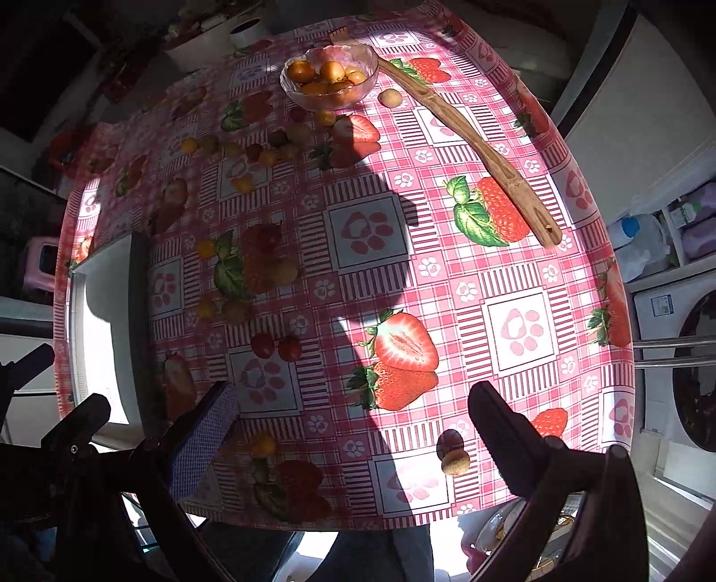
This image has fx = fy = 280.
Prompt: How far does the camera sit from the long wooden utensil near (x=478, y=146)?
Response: Around 0.237 m

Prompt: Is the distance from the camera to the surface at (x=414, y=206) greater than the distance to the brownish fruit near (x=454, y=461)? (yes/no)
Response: Yes

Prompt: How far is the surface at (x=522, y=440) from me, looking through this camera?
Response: Around 0.064 m

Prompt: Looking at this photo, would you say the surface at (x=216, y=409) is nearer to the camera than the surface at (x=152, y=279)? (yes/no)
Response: Yes

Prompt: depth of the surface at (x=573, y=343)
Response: Around 0.204 m

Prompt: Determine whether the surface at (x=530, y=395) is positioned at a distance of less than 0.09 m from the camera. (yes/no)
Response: No

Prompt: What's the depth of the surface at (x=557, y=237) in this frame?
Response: Around 0.212 m

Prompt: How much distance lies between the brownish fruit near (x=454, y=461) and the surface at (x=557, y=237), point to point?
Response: Around 0.233 m

